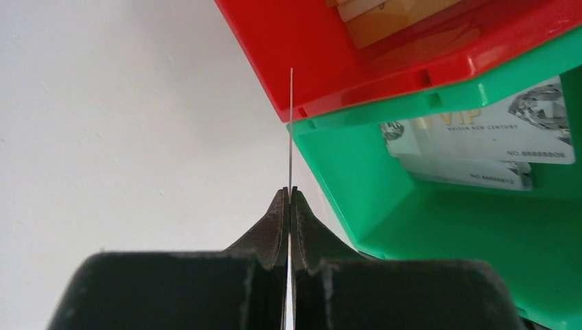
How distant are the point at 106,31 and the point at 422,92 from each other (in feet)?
0.724

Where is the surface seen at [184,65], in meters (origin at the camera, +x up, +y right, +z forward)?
(0.085, -0.093, 0.251)

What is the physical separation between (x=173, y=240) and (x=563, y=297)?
0.301 metres

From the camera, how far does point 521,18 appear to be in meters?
0.088

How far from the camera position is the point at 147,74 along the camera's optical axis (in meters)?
0.235

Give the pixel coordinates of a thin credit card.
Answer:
(291, 124)

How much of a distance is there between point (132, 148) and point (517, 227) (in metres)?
0.280

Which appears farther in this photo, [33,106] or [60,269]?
[60,269]

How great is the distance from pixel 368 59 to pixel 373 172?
0.087 m

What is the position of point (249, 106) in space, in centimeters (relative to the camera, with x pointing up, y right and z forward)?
(6.1, -4.6, 30.7)

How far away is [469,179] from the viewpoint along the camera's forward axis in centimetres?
19.4

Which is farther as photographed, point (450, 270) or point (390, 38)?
point (390, 38)

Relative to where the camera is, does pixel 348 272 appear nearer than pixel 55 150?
Yes

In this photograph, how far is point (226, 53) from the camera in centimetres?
27.1

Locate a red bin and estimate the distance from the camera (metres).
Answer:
(309, 41), 0.211 metres

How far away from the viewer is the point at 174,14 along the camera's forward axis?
0.233 m

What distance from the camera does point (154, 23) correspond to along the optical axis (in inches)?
8.92

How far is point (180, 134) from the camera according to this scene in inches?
10.64

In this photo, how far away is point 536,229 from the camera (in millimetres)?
159
